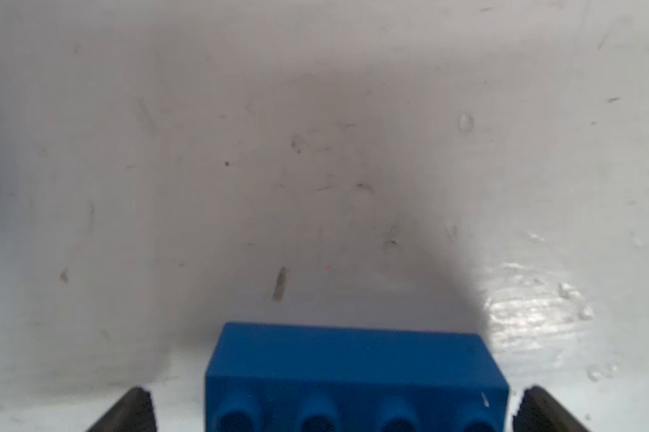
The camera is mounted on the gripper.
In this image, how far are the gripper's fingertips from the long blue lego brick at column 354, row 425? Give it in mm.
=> 10 millimeters
